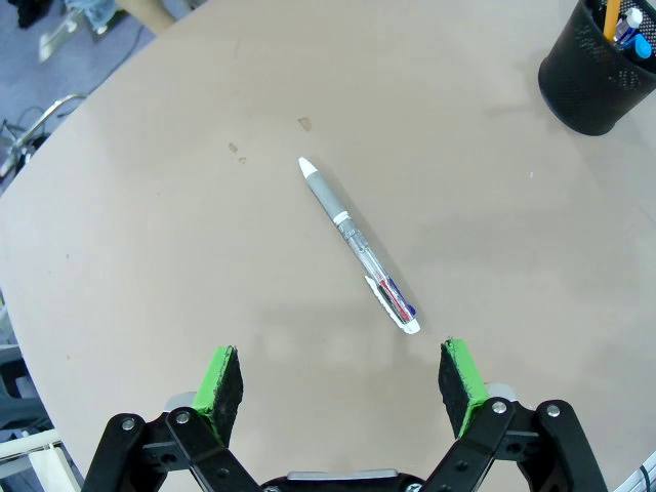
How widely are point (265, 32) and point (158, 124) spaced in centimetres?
12.1

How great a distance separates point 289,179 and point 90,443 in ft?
0.978

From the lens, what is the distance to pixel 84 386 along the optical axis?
0.266 metres

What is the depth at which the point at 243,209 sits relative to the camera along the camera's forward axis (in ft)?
0.856

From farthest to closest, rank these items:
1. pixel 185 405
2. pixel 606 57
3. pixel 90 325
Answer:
pixel 90 325
pixel 606 57
pixel 185 405

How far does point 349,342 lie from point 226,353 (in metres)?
0.119

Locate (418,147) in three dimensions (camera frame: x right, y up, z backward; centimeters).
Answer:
(6.4, 7.3, -24.8)

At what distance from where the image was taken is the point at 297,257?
252 mm

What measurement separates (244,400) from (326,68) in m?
0.256

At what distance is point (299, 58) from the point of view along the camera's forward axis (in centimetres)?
26.9

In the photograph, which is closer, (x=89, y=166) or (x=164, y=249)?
(x=164, y=249)

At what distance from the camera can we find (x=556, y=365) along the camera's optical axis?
218 millimetres

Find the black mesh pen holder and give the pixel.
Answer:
[599, 71]

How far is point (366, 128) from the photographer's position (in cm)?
25.5

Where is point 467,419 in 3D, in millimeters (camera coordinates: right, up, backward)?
(46, -55, -107)

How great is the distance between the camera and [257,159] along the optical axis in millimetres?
264

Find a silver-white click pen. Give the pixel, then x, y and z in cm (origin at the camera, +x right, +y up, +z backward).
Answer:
(359, 244), at (2.0, 0.5, -24.0)

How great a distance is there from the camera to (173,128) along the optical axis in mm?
278

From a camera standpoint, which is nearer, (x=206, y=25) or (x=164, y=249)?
(x=164, y=249)
